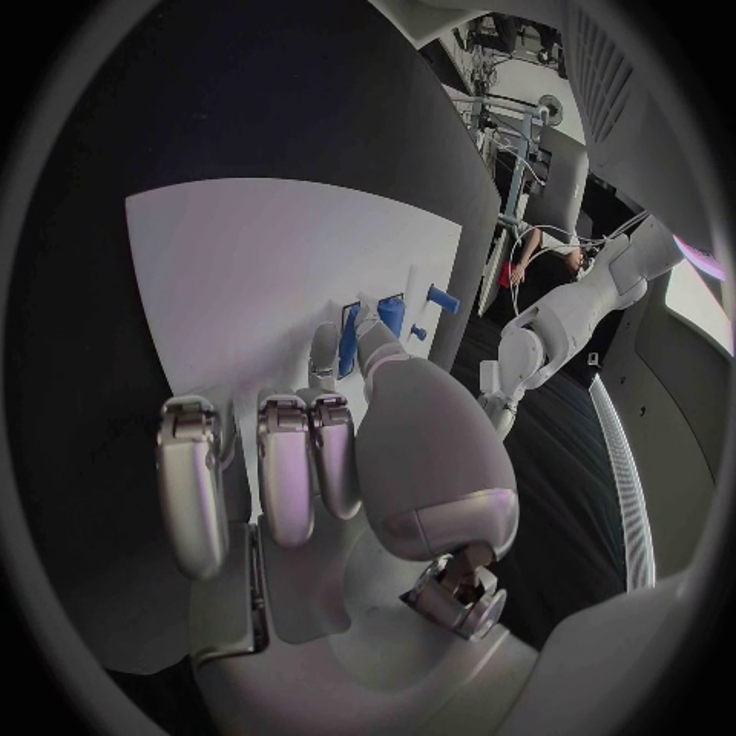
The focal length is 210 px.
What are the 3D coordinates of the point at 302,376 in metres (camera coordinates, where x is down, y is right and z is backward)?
(0.006, -0.046, -0.157)

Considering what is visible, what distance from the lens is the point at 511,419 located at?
376 millimetres

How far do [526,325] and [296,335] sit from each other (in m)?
0.440

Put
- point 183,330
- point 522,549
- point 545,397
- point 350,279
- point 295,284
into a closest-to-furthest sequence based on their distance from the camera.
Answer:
1. point 183,330
2. point 295,284
3. point 350,279
4. point 522,549
5. point 545,397

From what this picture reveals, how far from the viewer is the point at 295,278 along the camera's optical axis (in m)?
0.121

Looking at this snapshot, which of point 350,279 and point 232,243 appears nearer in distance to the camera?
point 232,243

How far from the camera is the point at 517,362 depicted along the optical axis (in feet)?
1.066

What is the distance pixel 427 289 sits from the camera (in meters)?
0.269

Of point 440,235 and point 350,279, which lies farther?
point 440,235

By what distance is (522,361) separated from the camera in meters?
0.316

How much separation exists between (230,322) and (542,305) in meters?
0.485

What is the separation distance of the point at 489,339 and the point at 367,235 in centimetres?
242.7

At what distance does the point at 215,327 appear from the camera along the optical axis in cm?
9.2

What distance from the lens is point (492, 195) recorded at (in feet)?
1.321

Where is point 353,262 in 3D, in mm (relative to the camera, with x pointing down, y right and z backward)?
(-65, -7, -153)

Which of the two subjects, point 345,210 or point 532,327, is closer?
point 345,210

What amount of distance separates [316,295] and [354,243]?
1.76 inches

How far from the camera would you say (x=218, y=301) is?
8.9 centimetres

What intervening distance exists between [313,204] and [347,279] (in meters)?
0.055

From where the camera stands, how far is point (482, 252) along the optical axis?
1.635 feet

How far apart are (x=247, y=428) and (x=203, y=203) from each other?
0.116 meters

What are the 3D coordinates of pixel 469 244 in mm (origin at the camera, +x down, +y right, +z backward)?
(-212, 233, -382)

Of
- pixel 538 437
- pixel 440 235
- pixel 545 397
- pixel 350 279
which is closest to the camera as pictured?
pixel 350 279
